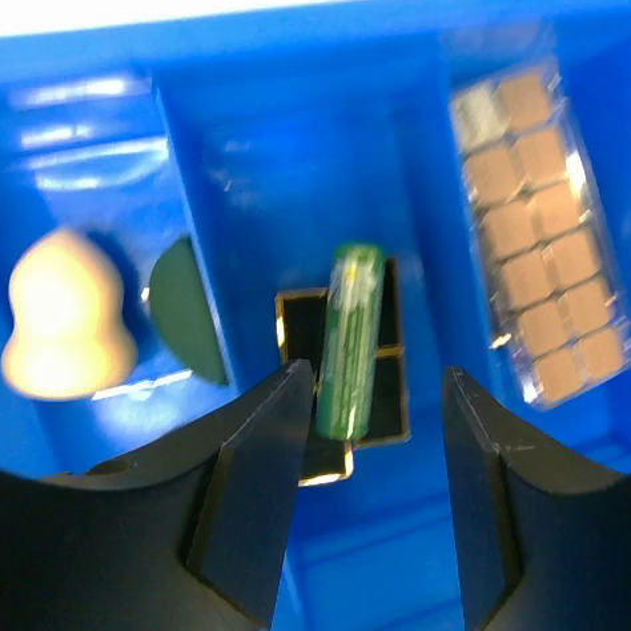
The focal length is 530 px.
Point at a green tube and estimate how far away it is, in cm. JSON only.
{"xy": [354, 304], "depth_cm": 18.9}
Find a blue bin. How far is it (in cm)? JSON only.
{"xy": [277, 137], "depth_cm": 20.2}
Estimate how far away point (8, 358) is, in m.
0.162
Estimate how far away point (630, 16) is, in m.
0.161
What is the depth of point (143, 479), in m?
0.067
